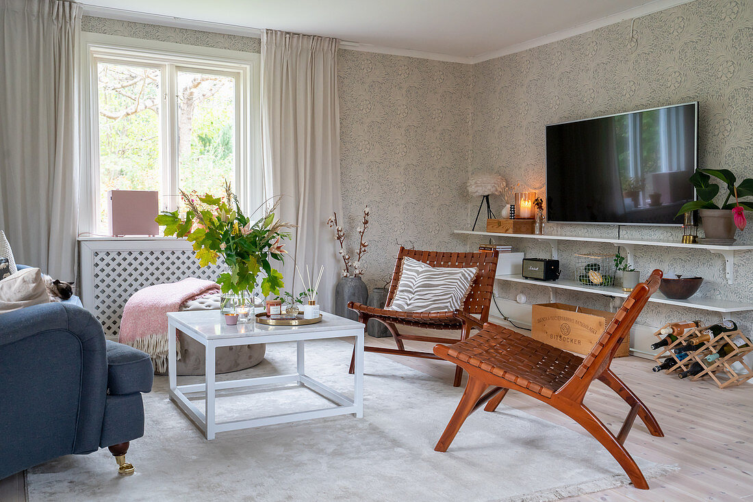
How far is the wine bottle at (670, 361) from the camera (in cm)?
384.0
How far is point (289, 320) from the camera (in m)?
2.88
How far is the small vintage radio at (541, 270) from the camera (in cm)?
485.5
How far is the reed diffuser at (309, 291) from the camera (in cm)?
295.9
